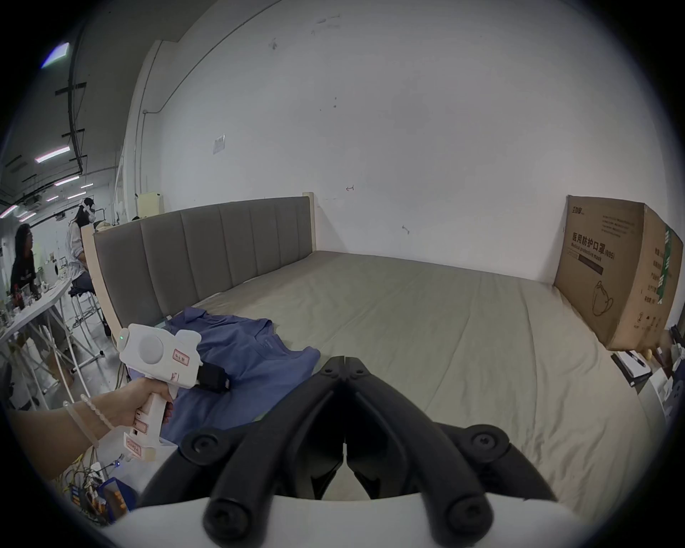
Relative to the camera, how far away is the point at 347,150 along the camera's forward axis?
1.05 metres

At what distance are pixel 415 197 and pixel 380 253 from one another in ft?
1.25

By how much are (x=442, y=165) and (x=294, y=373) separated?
1082 mm

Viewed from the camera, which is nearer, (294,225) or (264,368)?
(264,368)

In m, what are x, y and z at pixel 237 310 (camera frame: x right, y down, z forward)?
(-0.348, 0.119, 0.612)

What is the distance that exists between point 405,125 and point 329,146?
475 mm

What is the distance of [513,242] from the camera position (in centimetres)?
80.1

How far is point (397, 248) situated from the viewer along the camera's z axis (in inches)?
44.21

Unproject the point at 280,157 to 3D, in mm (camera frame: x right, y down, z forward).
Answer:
(-440, -836, 1264)

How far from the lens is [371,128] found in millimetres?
942

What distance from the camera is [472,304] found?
60.5 cm

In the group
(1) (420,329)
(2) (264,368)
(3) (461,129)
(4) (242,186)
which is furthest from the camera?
(4) (242,186)

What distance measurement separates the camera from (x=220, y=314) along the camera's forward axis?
58.4cm

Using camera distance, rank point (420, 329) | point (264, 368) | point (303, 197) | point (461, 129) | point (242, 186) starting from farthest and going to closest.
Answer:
point (242, 186) > point (303, 197) > point (461, 129) > point (420, 329) > point (264, 368)

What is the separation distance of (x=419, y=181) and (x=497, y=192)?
0.42 meters

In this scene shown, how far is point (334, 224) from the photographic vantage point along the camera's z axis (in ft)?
4.13

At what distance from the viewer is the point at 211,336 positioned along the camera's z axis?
443 millimetres

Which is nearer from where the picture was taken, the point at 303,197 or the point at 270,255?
the point at 270,255

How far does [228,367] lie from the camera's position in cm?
35.4

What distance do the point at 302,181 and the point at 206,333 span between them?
3.681 feet

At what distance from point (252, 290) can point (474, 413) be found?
0.79 meters

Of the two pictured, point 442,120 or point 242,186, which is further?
point 242,186

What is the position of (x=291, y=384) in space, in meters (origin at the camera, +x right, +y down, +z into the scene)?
(-0.097, 0.210, 0.344)
